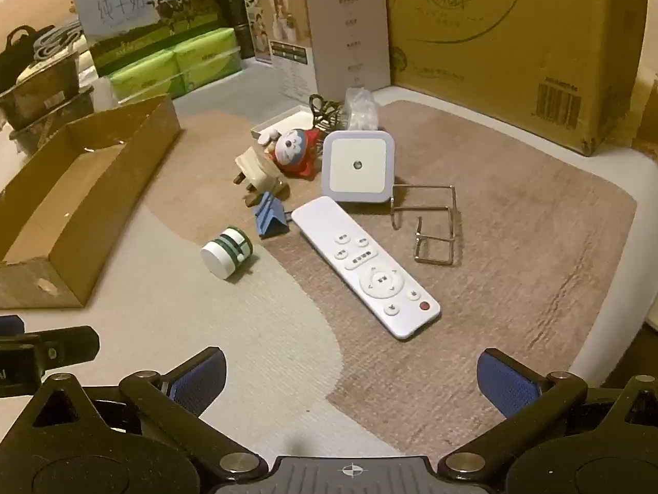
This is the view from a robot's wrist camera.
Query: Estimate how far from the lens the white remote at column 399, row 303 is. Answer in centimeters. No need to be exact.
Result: 26 cm
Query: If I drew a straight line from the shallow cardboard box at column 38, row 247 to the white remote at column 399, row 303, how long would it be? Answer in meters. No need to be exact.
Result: 0.43 m
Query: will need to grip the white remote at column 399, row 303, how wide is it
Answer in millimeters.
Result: 38 mm
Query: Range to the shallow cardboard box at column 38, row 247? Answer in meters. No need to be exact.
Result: 0.36 m
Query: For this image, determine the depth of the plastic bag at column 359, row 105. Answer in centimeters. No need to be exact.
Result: 39 cm
